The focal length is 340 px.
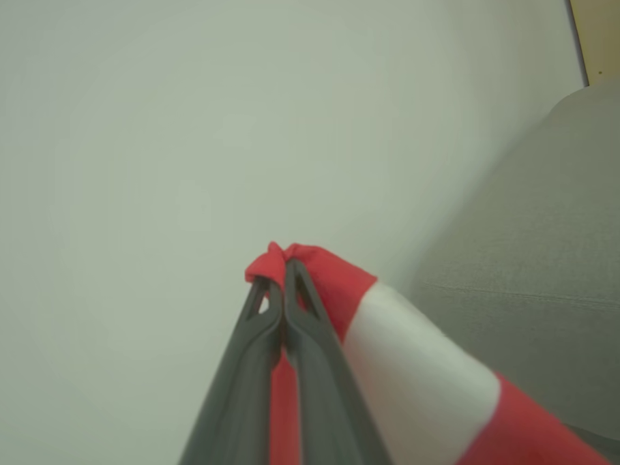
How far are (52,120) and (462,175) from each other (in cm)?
90.8

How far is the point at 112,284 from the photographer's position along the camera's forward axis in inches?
17.07

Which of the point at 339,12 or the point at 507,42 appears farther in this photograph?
the point at 507,42

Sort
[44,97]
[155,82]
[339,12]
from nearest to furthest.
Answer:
[44,97]
[155,82]
[339,12]

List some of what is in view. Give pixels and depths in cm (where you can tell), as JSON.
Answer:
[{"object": "clothing", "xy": [342, 296]}, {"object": "grey seat", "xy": [603, 245], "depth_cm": 43.9}]

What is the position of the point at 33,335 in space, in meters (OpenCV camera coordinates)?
(-0.338, 0.128, 0.381)

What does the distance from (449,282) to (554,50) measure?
132.6 cm

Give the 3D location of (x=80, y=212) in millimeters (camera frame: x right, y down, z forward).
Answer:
(-296, -26, 408)

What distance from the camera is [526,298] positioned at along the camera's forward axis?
467mm

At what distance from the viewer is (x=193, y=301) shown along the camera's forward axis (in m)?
0.499

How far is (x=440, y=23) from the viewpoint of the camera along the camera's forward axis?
863 mm

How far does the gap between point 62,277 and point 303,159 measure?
0.417 meters

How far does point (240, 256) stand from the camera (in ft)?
1.787

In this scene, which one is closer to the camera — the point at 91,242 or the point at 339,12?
the point at 91,242

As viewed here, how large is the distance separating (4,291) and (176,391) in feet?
0.858

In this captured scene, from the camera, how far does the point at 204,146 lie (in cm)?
50.5

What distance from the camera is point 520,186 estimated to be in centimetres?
67.1

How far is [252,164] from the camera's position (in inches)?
21.87
